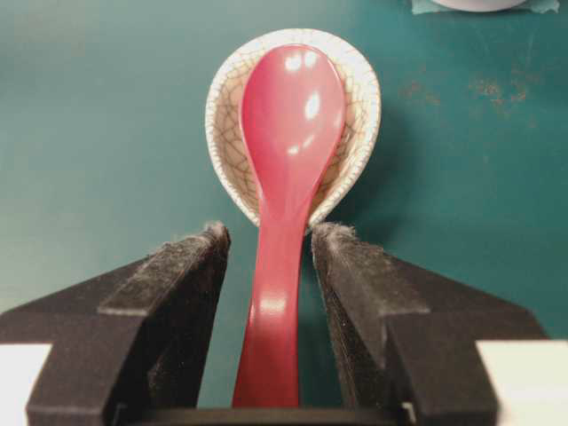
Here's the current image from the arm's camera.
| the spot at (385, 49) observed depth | 25 cm |
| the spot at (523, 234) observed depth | 20 cm |
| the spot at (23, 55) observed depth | 27 cm |
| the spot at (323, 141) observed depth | 20 cm |
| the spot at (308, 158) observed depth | 20 cm |
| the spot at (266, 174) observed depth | 20 cm |
